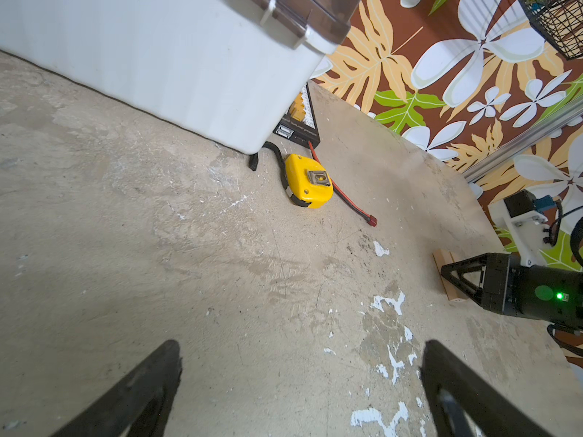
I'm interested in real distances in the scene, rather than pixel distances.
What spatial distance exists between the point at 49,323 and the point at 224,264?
100 millimetres

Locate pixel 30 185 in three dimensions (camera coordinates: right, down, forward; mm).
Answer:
(-160, -19, 158)

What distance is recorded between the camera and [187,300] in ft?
0.57

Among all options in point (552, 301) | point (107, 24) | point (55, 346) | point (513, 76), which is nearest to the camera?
point (55, 346)

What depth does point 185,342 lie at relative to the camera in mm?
162

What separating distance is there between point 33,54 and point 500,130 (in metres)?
0.92

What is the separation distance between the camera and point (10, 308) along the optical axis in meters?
0.13

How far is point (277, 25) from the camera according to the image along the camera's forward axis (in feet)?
0.52

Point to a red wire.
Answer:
[351, 204]

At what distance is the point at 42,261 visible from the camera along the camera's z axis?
145mm

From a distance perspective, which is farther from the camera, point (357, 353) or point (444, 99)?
point (444, 99)

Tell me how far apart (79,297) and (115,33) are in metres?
0.16

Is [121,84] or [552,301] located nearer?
[121,84]

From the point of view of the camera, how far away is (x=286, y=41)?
0.17 meters

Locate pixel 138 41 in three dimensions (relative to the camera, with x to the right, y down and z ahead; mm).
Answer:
(-104, -113, 172)

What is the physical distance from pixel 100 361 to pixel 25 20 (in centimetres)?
20.4

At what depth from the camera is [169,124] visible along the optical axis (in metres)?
0.24

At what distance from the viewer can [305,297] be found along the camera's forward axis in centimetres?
22.6
